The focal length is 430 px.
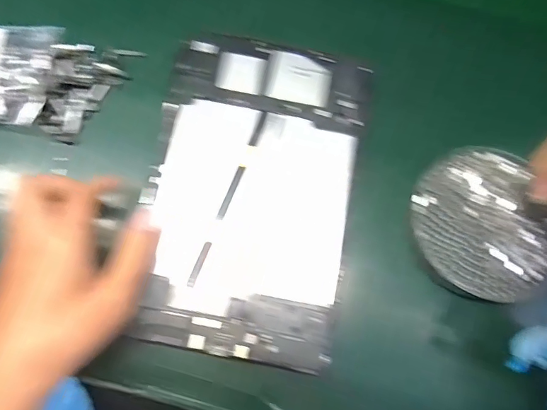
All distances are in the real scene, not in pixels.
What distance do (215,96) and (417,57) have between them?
44.4 cm

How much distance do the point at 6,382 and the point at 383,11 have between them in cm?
66.6

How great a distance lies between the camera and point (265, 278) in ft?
1.004

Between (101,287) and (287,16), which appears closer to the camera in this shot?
(101,287)

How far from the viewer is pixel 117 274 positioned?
0.261 m

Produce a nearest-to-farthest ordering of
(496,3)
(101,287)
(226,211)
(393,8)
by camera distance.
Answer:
(101,287), (226,211), (496,3), (393,8)

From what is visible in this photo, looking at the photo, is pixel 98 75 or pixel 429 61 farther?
pixel 429 61

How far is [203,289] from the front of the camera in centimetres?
29.6

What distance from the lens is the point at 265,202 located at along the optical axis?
0.319m

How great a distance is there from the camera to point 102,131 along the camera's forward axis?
0.341 metres

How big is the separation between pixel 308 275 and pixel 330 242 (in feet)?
0.094

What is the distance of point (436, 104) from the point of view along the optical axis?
0.656m

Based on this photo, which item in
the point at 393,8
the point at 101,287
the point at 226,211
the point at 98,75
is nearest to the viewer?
the point at 101,287

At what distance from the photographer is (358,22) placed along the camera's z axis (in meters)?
0.682

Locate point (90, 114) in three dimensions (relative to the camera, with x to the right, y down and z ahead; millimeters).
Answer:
(-150, -74, 341)

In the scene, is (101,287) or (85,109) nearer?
(101,287)

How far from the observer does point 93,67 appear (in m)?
0.347

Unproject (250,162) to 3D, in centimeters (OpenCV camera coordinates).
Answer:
(-1.7, -3.2, 32.0)

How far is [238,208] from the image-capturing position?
315mm

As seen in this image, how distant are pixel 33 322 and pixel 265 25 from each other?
0.603m

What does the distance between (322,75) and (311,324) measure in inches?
7.49

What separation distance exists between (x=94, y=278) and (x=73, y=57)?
0.199m

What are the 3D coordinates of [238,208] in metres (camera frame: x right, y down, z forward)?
(-0.027, 0.003, 0.315)
